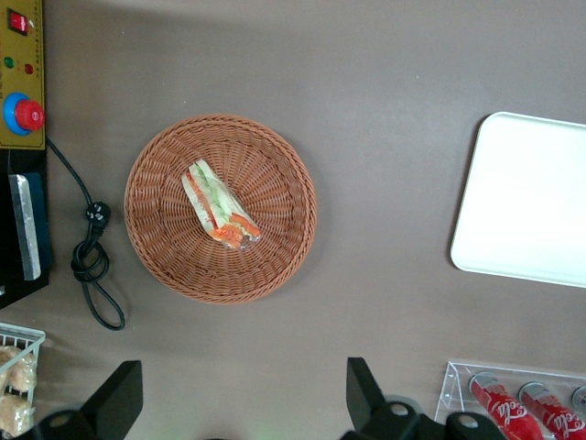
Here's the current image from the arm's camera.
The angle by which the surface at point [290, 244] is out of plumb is 37°.
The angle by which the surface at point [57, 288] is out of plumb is 90°.
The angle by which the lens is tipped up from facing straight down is 10°.
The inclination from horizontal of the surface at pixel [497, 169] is 0°.
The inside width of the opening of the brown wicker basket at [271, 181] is 28 cm.
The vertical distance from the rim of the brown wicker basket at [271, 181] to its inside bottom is 4 cm.
